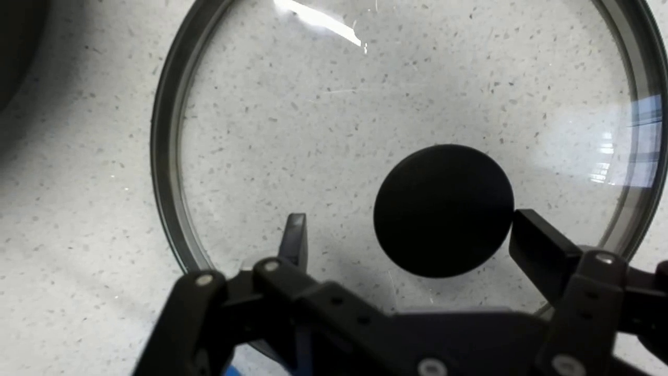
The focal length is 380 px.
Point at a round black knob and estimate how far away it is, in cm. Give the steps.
Location: (444, 199)
Edges: (374, 210), (513, 210)
Size in the image = 513 - 374 = 139 px
Actual size ~ 5.7 cm
Depth = focal length * actual size / size in the image = 380 * 5.7 / 139 = 15.6 cm
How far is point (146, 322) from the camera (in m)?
0.240
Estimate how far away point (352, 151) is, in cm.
21.4
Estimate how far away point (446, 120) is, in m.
0.211
